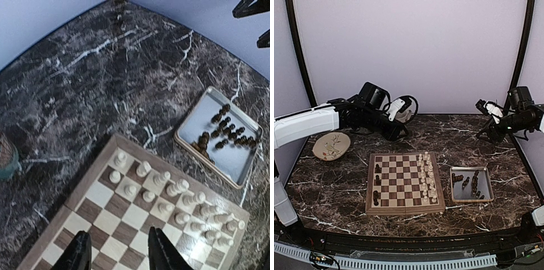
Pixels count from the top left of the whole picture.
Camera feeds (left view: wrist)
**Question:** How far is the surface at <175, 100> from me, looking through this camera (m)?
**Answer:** 0.394 m

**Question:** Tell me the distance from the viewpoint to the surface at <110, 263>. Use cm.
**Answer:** 22.9 cm

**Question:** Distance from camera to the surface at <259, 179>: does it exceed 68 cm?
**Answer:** no

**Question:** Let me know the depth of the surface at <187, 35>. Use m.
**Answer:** 0.511 m

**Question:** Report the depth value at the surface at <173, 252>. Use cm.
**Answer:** 6.9 cm

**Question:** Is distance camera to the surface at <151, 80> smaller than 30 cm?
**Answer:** no

